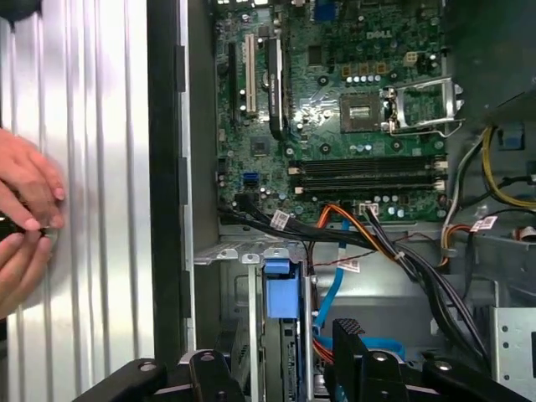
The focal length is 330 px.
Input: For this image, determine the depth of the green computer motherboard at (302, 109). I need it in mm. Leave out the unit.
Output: 366
